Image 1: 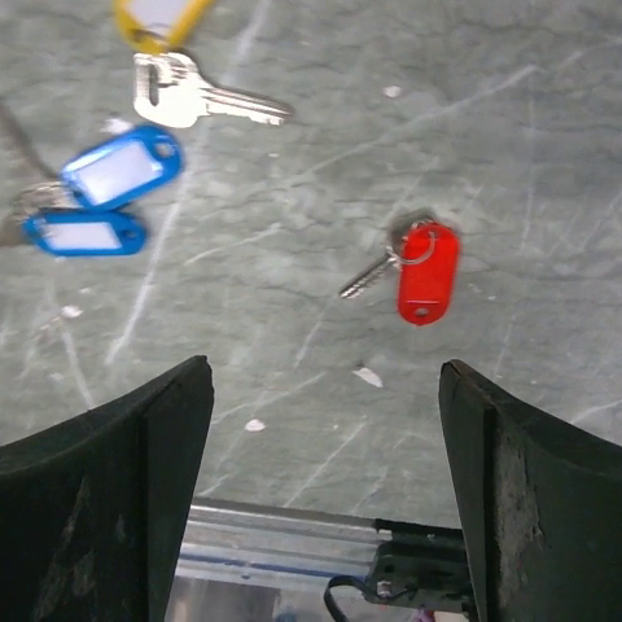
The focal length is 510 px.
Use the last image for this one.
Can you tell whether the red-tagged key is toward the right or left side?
right
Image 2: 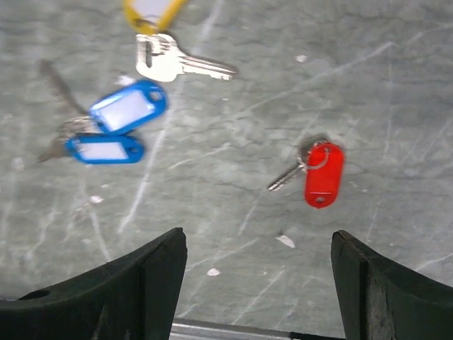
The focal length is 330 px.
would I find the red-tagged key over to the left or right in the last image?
right
